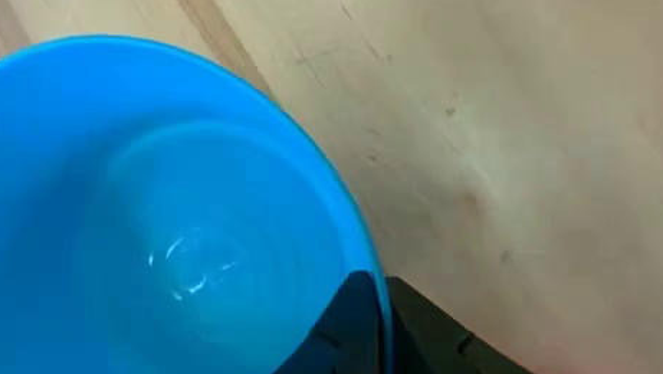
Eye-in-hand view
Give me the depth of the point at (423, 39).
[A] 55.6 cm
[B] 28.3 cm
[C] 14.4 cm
[C]
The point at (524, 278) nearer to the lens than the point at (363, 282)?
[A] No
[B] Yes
[A]
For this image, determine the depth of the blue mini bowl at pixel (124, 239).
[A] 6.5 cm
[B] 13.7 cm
[B]
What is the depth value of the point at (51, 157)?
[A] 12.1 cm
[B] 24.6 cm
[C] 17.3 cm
[A]
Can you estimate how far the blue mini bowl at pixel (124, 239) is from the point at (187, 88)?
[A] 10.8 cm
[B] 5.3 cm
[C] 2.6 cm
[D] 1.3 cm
[B]
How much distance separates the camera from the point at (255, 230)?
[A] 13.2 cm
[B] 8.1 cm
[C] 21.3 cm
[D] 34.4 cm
[A]
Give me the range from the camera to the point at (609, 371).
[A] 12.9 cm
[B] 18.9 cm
[A]
